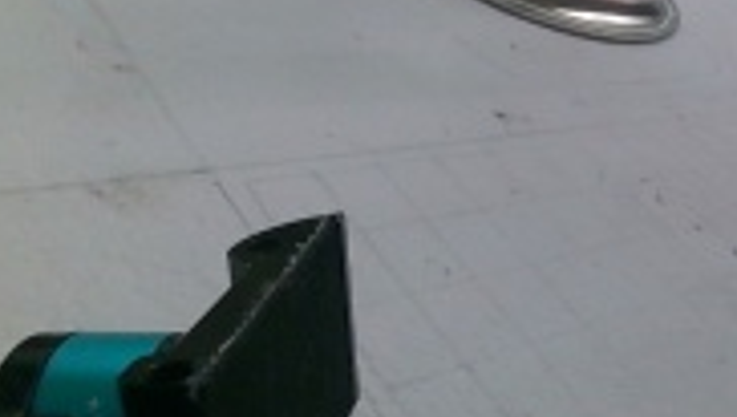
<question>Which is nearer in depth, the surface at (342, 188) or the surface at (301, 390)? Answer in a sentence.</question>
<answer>The closer one is the surface at (301, 390).</answer>
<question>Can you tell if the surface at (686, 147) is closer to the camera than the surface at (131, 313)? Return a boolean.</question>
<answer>False</answer>
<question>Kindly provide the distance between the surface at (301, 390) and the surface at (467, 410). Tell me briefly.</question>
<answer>Looks like 4.3 inches.</answer>
